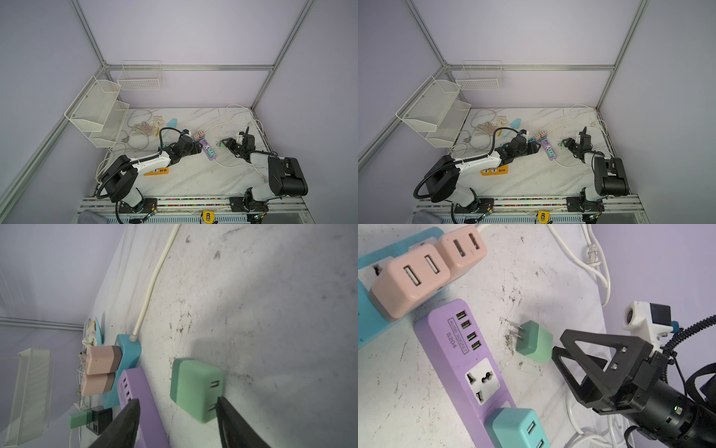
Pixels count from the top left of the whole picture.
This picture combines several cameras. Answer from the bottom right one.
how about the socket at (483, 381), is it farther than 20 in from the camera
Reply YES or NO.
NO
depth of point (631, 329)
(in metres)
roughly 0.325 m
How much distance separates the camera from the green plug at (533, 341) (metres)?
roughly 0.298 m
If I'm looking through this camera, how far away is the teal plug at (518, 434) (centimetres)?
roughly 17.5 cm
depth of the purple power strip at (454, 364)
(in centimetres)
roughly 18.6 cm
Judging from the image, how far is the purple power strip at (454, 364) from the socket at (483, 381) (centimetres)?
roughly 3.9 cm
